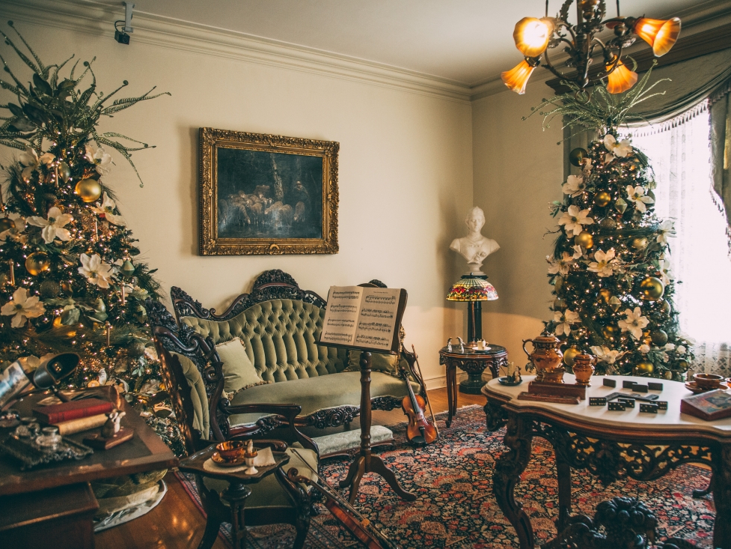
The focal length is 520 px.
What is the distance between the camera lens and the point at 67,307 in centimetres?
303

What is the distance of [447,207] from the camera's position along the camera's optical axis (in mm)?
6050

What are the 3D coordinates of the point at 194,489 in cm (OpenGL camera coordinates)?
(-111, -140, -341)

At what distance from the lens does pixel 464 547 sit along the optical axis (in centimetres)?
259

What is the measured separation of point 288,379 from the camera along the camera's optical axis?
4.53m

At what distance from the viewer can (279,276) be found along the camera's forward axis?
191 inches

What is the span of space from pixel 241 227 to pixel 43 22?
208cm

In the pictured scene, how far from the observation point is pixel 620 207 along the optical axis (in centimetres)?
378

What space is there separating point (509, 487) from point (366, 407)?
2.95 ft

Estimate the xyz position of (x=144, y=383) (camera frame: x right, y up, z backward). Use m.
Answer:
(-1.40, -0.69, -3.33)

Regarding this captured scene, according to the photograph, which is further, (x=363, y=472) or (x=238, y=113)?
(x=238, y=113)

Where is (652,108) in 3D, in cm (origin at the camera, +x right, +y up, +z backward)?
(247, 143, -442)

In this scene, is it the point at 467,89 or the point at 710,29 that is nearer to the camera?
the point at 710,29

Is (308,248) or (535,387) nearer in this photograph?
(535,387)

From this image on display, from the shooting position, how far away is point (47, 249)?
3.03 metres

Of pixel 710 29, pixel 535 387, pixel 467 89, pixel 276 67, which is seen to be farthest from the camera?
pixel 467 89

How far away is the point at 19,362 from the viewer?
1644mm

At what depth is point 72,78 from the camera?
3979 millimetres

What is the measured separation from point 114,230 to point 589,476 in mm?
3457

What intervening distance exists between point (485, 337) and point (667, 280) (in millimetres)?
2490

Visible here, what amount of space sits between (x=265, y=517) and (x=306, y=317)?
270cm

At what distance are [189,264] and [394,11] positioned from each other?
8.80 ft

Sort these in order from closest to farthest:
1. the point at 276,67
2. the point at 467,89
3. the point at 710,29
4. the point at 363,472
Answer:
the point at 363,472 < the point at 710,29 < the point at 276,67 < the point at 467,89
